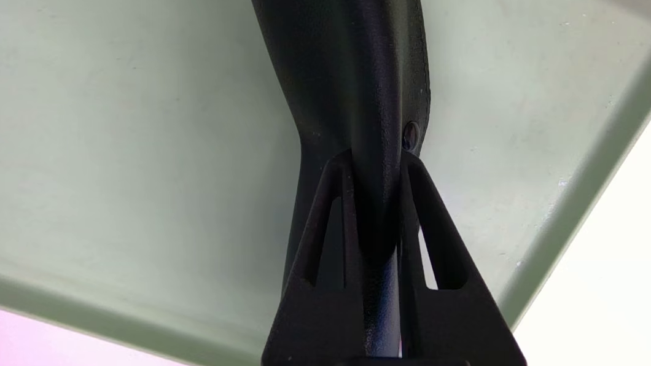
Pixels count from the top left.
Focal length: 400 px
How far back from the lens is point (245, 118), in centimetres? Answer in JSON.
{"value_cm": 17.2}
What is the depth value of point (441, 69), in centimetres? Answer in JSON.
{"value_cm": 16.5}
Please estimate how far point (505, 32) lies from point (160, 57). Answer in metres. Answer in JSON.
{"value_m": 0.142}
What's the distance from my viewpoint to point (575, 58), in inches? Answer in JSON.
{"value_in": 6.4}
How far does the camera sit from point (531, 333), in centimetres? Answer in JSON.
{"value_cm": 20.8}
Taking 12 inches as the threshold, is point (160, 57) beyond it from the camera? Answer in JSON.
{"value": false}
